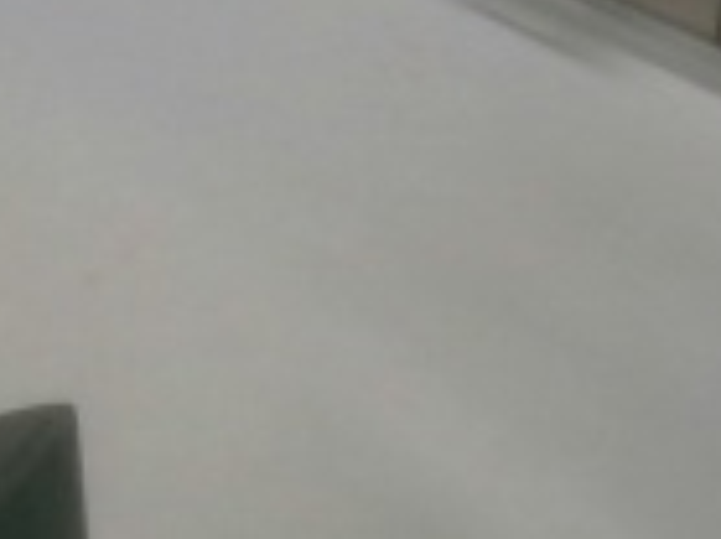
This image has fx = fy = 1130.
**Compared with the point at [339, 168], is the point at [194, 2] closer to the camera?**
no

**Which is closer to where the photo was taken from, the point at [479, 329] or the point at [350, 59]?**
the point at [479, 329]

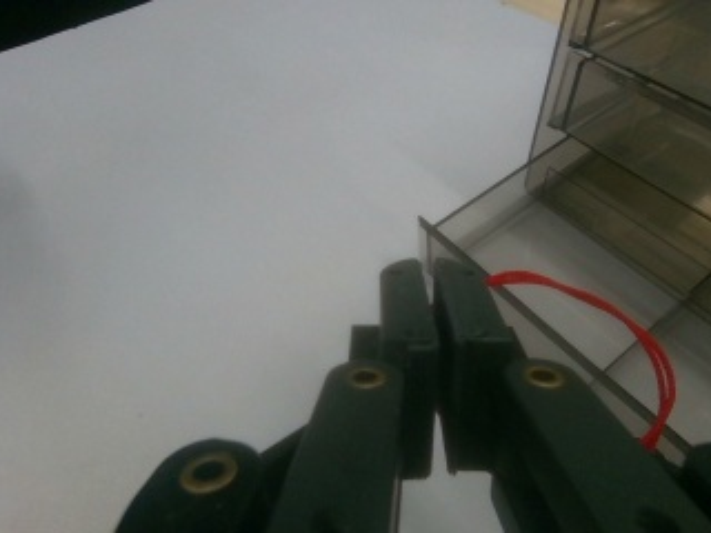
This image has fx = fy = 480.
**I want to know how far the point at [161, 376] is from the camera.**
0.182 m

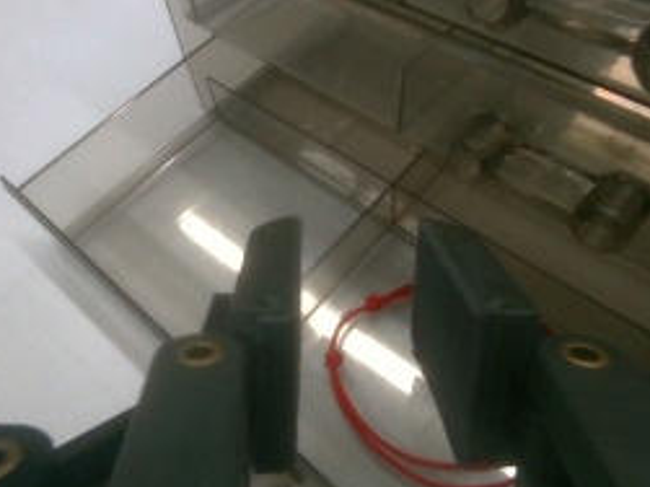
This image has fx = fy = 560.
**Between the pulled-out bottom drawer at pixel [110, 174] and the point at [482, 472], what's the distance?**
0.127 m

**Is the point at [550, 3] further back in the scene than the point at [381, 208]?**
no

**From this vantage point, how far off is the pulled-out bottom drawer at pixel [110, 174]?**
0.165 m

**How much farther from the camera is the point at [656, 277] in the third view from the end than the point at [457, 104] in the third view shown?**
0.077 m

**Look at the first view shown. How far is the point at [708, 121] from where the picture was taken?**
0.207 m

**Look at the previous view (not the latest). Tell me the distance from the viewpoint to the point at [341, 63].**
0.305 m

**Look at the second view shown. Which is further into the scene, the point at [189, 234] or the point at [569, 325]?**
the point at [189, 234]

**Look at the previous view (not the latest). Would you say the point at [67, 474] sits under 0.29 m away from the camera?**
yes

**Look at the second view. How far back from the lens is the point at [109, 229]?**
0.232 m

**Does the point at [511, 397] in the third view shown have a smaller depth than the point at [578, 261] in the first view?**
yes

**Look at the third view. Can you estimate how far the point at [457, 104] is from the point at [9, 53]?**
0.205 m

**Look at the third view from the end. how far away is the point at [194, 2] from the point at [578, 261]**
0.107 m

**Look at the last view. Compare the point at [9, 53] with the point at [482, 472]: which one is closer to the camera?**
the point at [482, 472]

